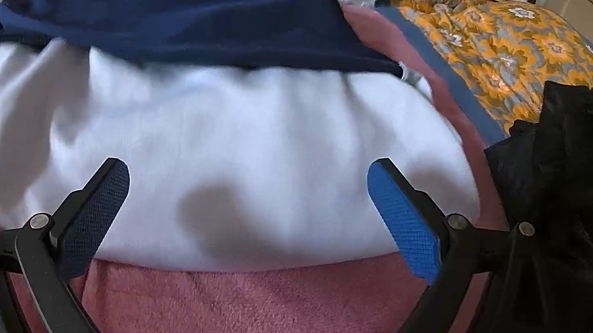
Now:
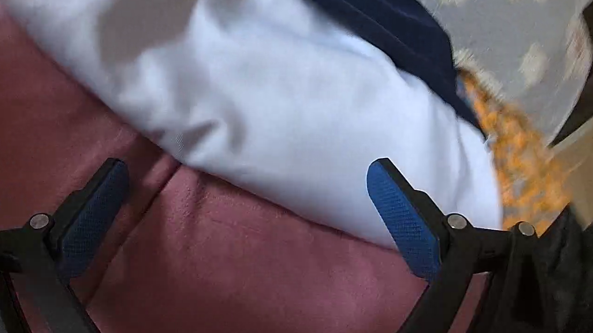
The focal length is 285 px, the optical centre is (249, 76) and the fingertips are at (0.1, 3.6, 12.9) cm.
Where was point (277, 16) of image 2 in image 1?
[119, 98]
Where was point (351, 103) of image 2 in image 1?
[183, 149]
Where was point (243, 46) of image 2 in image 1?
[83, 149]
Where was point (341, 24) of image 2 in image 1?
[184, 65]
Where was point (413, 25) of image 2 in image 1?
[278, 7]
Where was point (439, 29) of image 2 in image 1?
out of view
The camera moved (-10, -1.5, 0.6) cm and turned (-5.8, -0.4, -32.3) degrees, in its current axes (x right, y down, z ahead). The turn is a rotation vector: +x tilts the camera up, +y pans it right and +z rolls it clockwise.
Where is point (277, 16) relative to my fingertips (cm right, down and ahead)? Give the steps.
Same point in image 1: (119, 98)
Lens distortion: small
Without the rotation = (119, 98) rotated by (5.8, 0.4, 32.3) degrees = (136, -2)
Shift in x = 136 − 277 = -141 px
Pixels from centre = 136 − 249 = -113 px
Depth = (focal length × move right − pixels from centre × move ahead) / shift = (285 × (-10) − (-113) × 0.6) / (-141) = (-2850 − (-67.8)) / (-141) = -2782.2 / (-141) = 19.7 cm
Right of the camera ≈ 2.0 cm
Down from the camera ≈ -4.3 cm
From the fingertips = (right, down, depth) − fingertips = (2.0, -4.3, 19.7) − (0.1, 3.6, 12.9) = (1.9, -7.9, 6.8) cm
Between the fingers? no
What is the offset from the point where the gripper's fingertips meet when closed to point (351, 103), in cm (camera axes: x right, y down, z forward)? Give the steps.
Same point in image 1: (183, 149)
Lens distortion: small
Without the rotation = (183, 149) rotated by (5.8, 0.4, 32.3) degrees = (165, 75)
Shift in x = 165 − 351 = -186 px
Pixels from centre = 165 − 249 = -84 px
Depth = (focal length × move right − pixels from centre × move ahead) / shift = (285 × (-10) − (-84) × 0.6) / (-186) = (-2850 − (-50.4)) / (-186) = -2799.6 / (-186) = 15.1 cm
Right of the camera ≈ 5.7 cm
Down from the camera ≈ 1.5 cm
From the fingertips = (right, down, depth) − fingertips = (5.7, 1.5, 15.1) − (0.1, 3.6, 12.9) = (5.6, -2.1, 2.2) cm
Between the fingers? no
